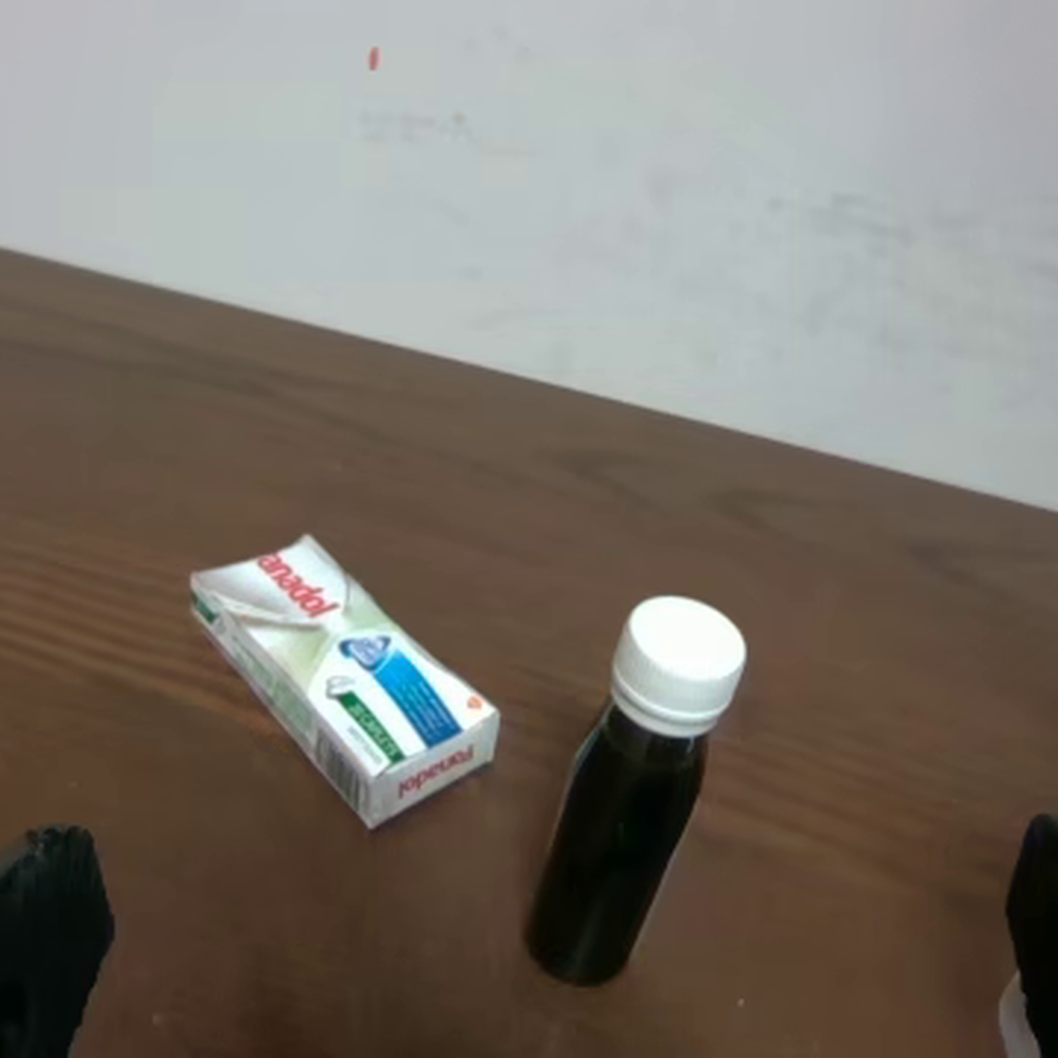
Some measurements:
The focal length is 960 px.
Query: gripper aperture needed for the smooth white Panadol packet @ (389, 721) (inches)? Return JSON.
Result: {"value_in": 1.9}
